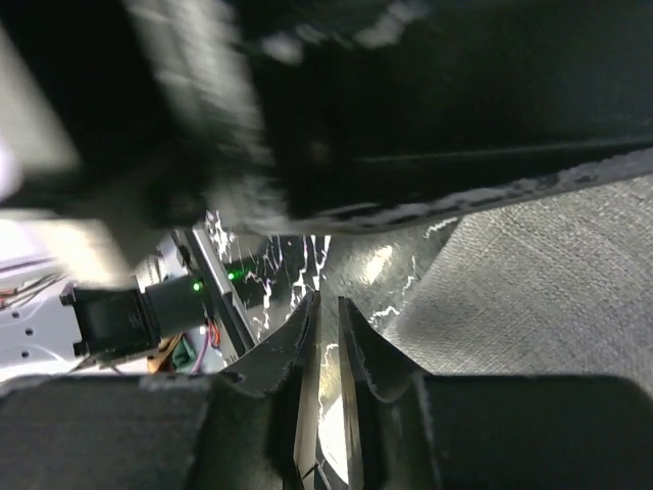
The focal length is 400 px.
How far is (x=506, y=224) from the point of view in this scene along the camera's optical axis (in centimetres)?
10.3

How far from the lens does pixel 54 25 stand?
0.133ft

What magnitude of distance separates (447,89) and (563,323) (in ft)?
0.245

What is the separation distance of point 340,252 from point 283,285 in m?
0.089

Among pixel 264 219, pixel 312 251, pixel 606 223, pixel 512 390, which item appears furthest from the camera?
pixel 312 251

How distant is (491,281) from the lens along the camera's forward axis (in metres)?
0.112

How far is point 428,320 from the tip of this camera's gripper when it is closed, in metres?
0.038

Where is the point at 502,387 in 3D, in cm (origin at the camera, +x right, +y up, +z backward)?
(1.4, -1.1, -3.3)

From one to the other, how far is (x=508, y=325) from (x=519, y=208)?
0.033 metres

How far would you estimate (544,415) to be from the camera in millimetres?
31

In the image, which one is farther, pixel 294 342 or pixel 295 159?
pixel 294 342

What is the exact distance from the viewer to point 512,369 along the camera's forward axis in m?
0.114

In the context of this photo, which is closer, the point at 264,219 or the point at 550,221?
the point at 264,219

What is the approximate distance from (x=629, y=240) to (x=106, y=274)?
0.093 m

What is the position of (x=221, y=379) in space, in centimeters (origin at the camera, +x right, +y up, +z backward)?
(-1.1, -1.3, -4.1)

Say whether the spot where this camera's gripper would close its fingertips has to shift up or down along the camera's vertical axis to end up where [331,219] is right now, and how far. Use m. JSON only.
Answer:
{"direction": "up", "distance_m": 0.023}

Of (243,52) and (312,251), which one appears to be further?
(312,251)

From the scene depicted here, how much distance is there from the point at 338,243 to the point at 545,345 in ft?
0.351

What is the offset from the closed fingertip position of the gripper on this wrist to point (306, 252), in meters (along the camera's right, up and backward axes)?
(-0.012, 0.018, -0.077)

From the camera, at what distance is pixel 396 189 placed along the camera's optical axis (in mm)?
54

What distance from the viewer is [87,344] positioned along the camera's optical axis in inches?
14.05

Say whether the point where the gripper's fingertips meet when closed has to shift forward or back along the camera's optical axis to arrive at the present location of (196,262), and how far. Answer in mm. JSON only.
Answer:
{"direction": "forward", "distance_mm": 311}

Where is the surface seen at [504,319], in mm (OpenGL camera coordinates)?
(49, -19, -111)

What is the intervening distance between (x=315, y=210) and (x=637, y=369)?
0.084 m

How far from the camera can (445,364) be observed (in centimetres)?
14.1

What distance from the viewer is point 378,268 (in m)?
0.168

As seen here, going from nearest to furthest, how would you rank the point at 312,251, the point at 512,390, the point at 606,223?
1. the point at 512,390
2. the point at 606,223
3. the point at 312,251
